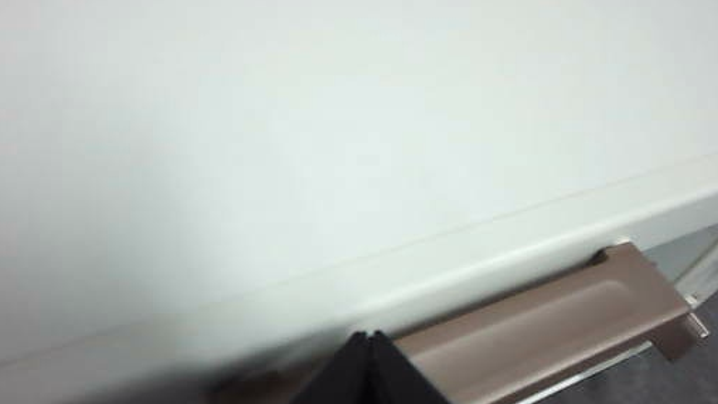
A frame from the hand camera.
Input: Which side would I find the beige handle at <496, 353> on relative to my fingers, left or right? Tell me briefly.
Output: To line up with the beige handle at <496, 353>, the gripper must shift right.
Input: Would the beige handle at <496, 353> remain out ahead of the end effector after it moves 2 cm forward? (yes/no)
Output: Yes
